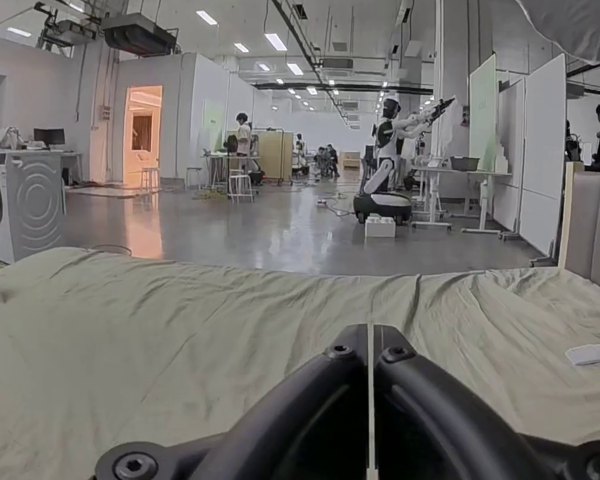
<question>Tell me if the spot at x=476, y=247 is nearer to the camera than 2 m. True or false?</question>
<answer>False.</answer>
<question>Depth estimate for the spot at x=258, y=30, please. I need it in meters. A rough figure will do. Answer in a sentence.</question>
<answer>Looking through the camera, the spot at x=258, y=30 is about 6.8 m away.</answer>
<question>closer to camera: the spot at x=88, y=323 or the spot at x=460, y=160? Answer in a sentence.</question>
<answer>Of the spot at x=88, y=323 and the spot at x=460, y=160, the shallower in depth is the spot at x=88, y=323.</answer>
<question>What distance is there between the spot at x=88, y=323 and the spot at x=296, y=102, in meters? A rough figure will do. Answer in a sentence.</question>
<answer>distance from the spot at x=88, y=323 to the spot at x=296, y=102 is roughly 7.3 m</answer>
